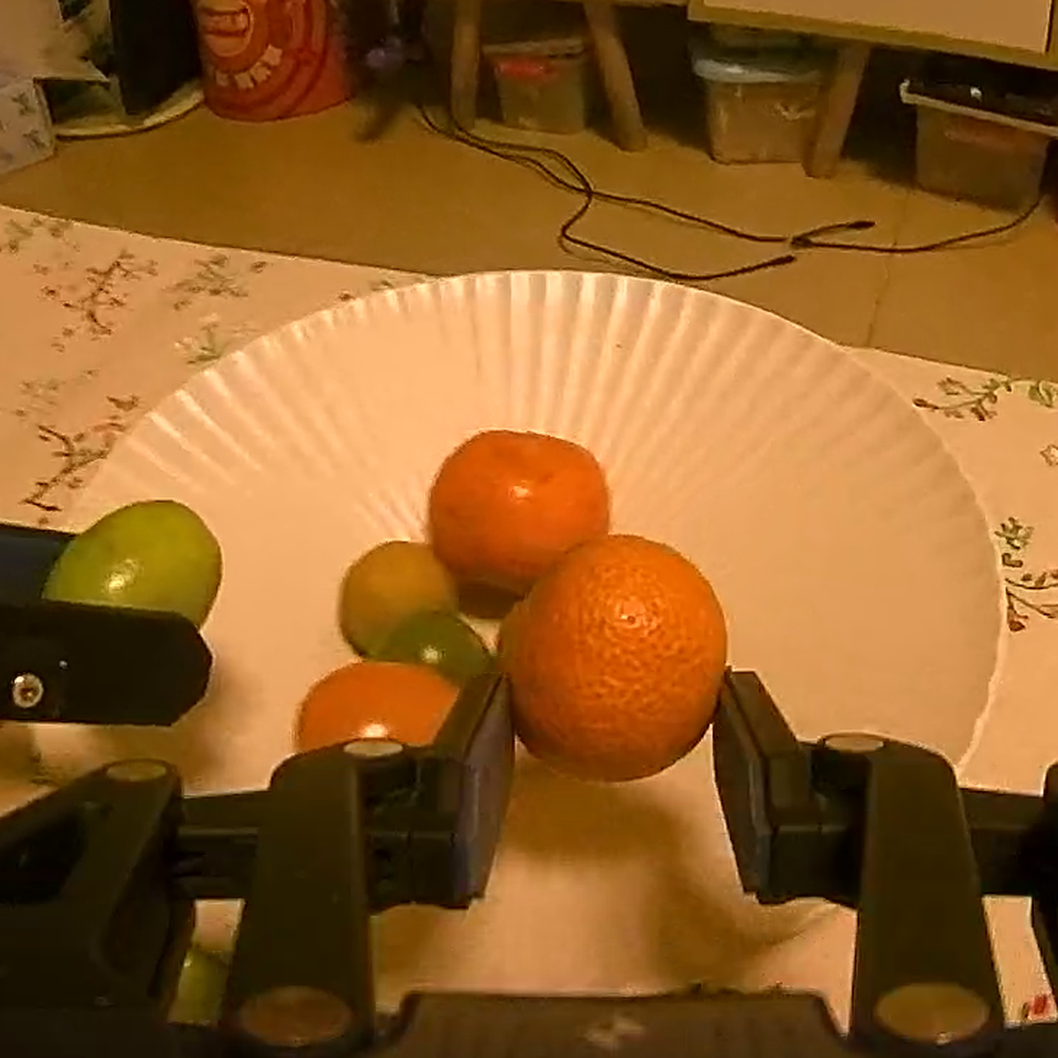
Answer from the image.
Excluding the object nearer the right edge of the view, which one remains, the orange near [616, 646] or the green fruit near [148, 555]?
the green fruit
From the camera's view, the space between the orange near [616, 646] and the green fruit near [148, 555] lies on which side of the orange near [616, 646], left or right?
left
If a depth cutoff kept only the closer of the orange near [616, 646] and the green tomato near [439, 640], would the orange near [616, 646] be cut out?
no
